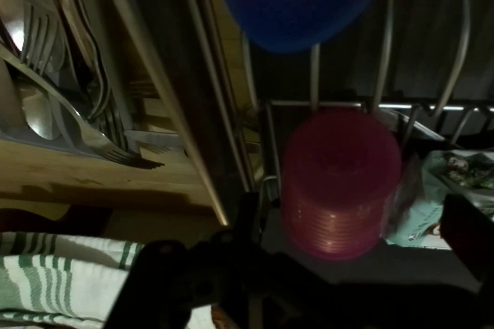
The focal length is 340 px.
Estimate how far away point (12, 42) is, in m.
0.232
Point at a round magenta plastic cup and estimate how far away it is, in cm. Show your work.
Position in the image: (343, 158)
Endpoints: (282, 181), (396, 187)
Span in pixels = √((396 - 282)² + (187 - 181)²) = 114 px
Actual span ≈ 5.6 cm
Distance = focal length · actual span / span in pixels = 340 · 5.6 / 114 = 16.7 cm
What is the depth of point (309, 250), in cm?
21.1
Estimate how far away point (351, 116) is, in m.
0.172
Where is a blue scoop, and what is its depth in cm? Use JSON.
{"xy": [285, 24], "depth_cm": 12.3}
